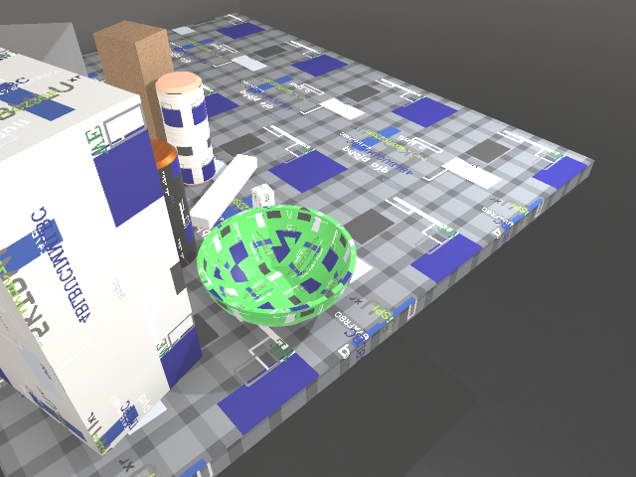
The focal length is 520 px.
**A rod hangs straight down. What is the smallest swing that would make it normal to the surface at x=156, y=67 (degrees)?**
90

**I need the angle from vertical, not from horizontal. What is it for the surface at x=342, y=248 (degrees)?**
19

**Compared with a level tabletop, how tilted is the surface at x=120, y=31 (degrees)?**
0

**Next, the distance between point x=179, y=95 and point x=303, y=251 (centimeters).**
22.9

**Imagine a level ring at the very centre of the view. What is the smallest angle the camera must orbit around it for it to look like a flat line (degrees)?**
41

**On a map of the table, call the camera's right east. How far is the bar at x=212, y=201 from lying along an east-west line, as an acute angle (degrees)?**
72

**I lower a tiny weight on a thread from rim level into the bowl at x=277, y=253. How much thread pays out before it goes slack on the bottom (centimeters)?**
5.4

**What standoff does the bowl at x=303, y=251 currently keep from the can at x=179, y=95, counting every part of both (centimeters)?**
14.5

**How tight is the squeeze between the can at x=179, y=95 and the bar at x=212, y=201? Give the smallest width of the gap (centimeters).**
1.6

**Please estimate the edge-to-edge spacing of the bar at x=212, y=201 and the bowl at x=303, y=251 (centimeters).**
6.7

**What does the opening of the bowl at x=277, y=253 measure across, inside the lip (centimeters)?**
14.1

